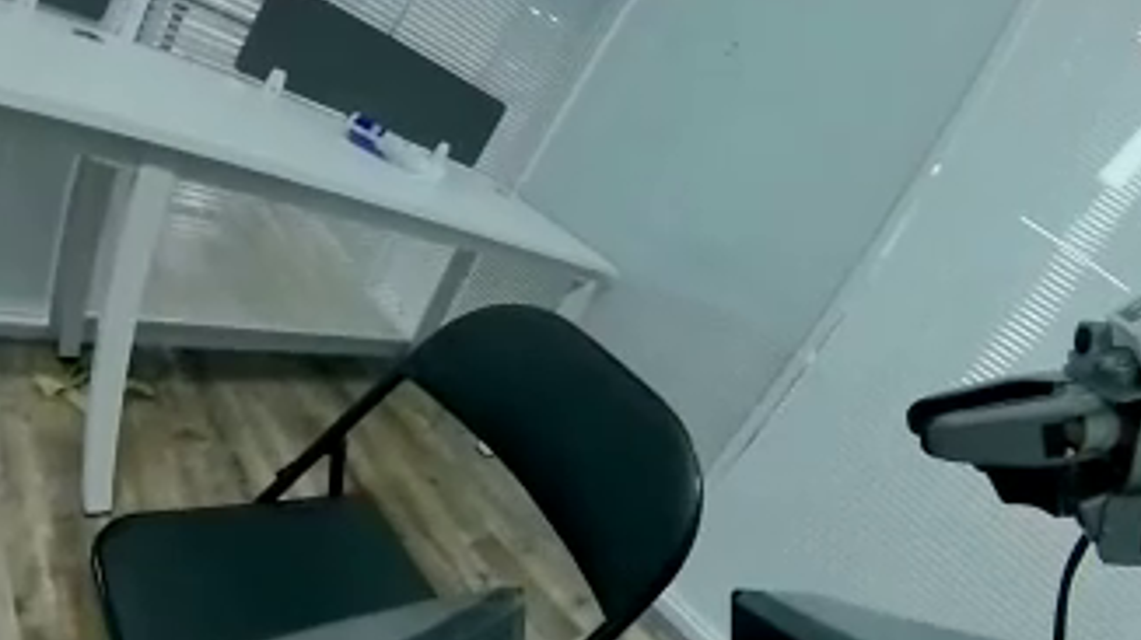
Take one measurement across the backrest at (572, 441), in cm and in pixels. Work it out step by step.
True size ~ 17.6 cm
Edge pixels: (523, 483), (641, 384)
Apparent size = sqrt((641 - 523)**2 + (483 - 384)**2) = 154 px
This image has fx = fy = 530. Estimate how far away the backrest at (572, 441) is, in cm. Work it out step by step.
Depth = focal length * true size / apparent size = 530 * 17.6 / 154 = 60.6 cm
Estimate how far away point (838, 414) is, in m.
1.296
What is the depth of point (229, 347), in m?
1.360
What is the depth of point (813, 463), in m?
1.318
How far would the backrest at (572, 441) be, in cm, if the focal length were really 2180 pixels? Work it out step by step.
Depth = focal length * true size / apparent size = 2180 * 17.6 / 154 = 249.1 cm
